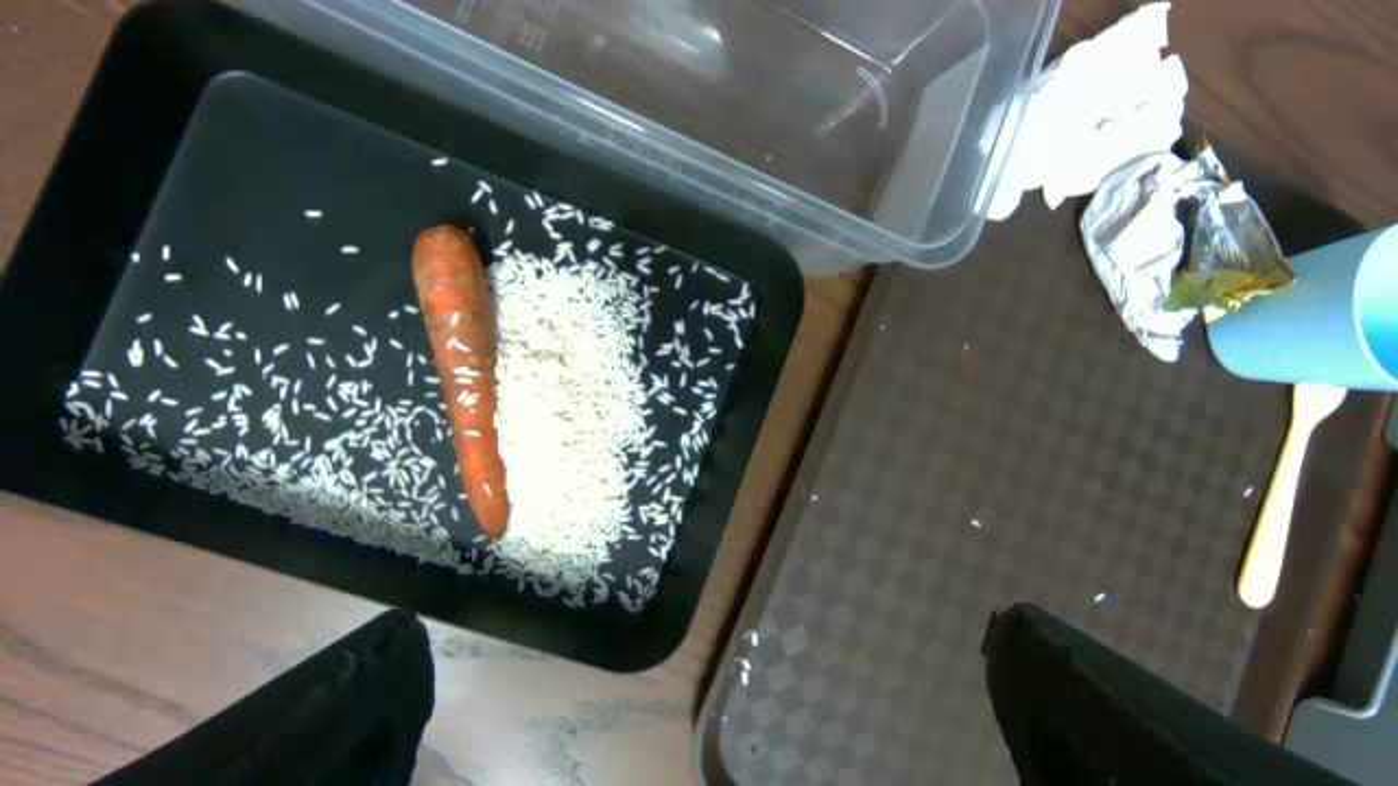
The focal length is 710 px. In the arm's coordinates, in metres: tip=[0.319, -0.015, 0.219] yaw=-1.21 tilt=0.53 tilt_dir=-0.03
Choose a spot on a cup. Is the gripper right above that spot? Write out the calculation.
Cup: at (1313, 335)
Spot straight below the gripper: (588, 485)
Gap right in the picture ~ 0.320 m
Gap up in the picture ~ 0.071 m
Picture right, in the arm's axes = (cos(yaw), sin(yaw)) = (cos(-1.21), sin(-1.21)) = (0.353, -0.936)
Picture up, in the arm's axes = (-sin(yaw), cos(yaw)) = (0.936, 0.353)
Move = gap right * picture right + gap up * picture up = 0.320 * (0.353, -0.936) + 0.071 * (0.936, 0.353) = (0.179, -0.274) m
Target = tip + move = (0.319, -0.015) + (0.179, -0.274) = (0.498, -0.289) m
Distance to move = sqrt(0.179**2 + (-0.274)**2) = 0.327 m
Lined up (within 0.02 m)? 0.327 >= 0.02, so no
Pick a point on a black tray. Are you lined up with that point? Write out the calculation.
Black tray: at (182, 44)
Spot straight below the gripper: (588, 485)
Gap right in the picture ~ -0.156 m
Gap up in the picture ~ 0.169 m
Picture right, in the arm's axes = (cos(yaw), sin(yaw)) = (cos(-1.21), sin(-1.21)) = (0.353, -0.936)
Picture up, in the arm's axes = (-sin(yaw), cos(yaw)) = (0.936, 0.353)
Move = gap right * picture right + gap up * picture up = -0.156 * (0.353, -0.936) + 0.169 * (0.936, 0.353) = (0.103, 0.206) m
Target = tip + move = (0.319, -0.015) + (0.103, 0.206) = (0.422, 0.191) m
Distance to move = sqrt(0.103**2 + 0.206**2) = 0.230 m
Lined up (within 0.02 m)? 0.230 >= 0.02, so no
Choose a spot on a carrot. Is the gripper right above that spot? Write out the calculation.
Carrot: at (448, 274)
Spot straight below the gripper: (588, 485)
Gap right in the picture ~ -0.057 m
Gap up in the picture ~ 0.086 m
Picture right, in the arm's axes = (cos(yaw), sin(yaw)) = (cos(-1.21), sin(-1.21)) = (0.353, -0.936)
Picture up, in the arm's axes = (-sin(yaw), cos(yaw)) = (0.936, 0.353)
Move = gap right * picture right + gap up * picture up = -0.057 * (0.353, -0.936) + 0.086 * (0.936, 0.353) = (0.060, 0.084) m
Target = tip + move = (0.319, -0.015) + (0.060, 0.084) = (0.379, 0.069) m
Distance to move = sqrt(0.060**2 + 0.084**2) = 0.103 m
Lined up (within 0.02 m)? 0.103 >= 0.02, so no
